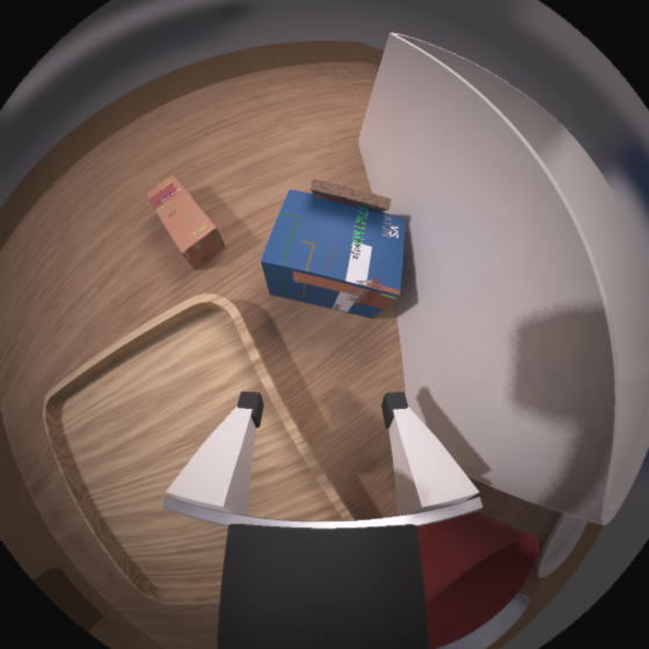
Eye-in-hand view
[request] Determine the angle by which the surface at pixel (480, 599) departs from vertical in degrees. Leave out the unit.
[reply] 4
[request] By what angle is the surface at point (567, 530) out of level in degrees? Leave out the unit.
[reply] 1
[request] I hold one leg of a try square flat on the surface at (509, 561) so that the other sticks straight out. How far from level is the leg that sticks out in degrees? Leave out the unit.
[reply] 4
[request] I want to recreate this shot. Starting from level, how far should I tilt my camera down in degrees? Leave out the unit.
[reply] 75
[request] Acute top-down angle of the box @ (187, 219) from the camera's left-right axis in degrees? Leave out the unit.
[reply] 48
